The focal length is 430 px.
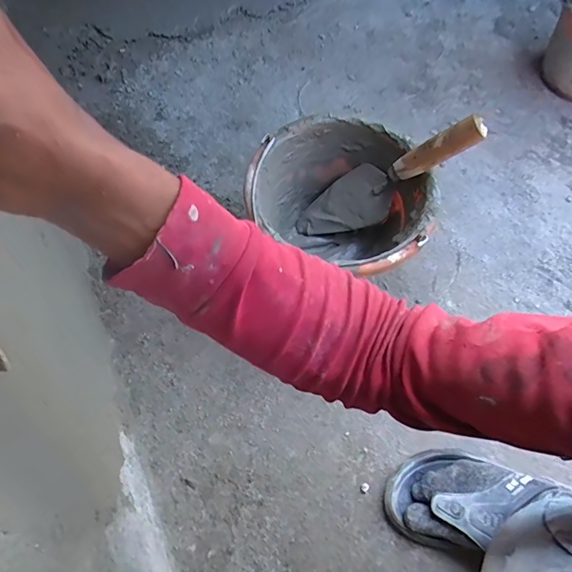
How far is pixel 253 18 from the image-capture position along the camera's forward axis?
3.068ft

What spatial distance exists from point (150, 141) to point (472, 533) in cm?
78.1

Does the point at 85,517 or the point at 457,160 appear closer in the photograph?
the point at 85,517

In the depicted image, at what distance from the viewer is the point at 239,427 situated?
59.0cm

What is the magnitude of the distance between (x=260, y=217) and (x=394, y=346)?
0.999 ft

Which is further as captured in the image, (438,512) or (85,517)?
(438,512)

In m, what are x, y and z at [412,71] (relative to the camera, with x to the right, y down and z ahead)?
(0.258, -0.436, 0.882)

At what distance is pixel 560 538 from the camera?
24.3 cm

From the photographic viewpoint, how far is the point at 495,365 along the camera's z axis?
24.1 cm

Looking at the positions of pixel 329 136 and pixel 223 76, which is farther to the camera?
pixel 223 76

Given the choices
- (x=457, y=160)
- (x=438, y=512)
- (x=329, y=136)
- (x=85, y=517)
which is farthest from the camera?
(x=457, y=160)

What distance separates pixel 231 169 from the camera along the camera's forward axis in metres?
0.779

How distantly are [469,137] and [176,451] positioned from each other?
54.5 centimetres

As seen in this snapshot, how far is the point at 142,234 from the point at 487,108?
2.859 ft

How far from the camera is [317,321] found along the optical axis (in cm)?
27.4

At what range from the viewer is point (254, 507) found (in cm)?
55.0

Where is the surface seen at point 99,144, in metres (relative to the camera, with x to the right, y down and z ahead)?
(-0.082, -0.062, 0.190)

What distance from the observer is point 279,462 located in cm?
57.5

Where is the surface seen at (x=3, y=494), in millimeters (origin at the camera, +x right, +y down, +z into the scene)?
(-167, 123, 257)

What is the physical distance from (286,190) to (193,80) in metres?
0.365

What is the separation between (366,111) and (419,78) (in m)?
0.144

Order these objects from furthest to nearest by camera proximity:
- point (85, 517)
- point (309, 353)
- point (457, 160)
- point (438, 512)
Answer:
point (457, 160)
point (438, 512)
point (85, 517)
point (309, 353)

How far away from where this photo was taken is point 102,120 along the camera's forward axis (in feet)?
2.642
